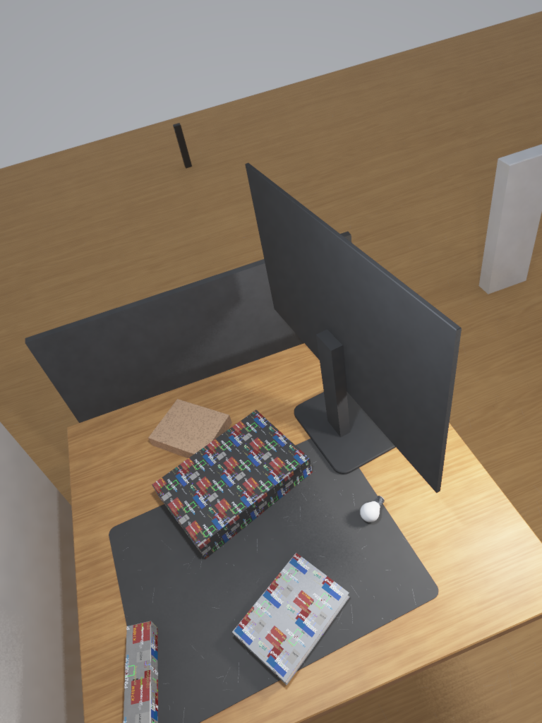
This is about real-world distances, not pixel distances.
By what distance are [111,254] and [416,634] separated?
2954 mm

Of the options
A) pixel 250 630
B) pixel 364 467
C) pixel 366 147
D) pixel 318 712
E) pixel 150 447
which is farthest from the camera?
pixel 366 147

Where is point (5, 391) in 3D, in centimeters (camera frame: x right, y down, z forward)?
(-129.1, 14.6, 255.4)

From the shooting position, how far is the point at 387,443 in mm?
1128

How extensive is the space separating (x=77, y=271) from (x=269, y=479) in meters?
2.592

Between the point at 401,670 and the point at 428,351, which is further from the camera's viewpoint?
the point at 401,670

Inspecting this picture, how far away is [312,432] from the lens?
118.0cm

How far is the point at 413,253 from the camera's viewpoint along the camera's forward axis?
2.807 metres

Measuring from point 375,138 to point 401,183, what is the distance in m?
0.728

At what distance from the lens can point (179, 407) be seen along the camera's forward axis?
1.272 meters

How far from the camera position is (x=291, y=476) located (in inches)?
42.16

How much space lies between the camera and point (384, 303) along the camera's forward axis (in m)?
0.754

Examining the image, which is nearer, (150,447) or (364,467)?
(364,467)

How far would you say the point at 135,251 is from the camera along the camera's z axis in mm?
3278

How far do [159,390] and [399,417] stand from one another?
82.5 cm

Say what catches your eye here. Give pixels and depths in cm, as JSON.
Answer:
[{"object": "box", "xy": [188, 428], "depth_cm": 121.9}]

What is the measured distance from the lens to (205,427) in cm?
121.4

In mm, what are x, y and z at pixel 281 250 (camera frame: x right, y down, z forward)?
(21, -224, 1058)
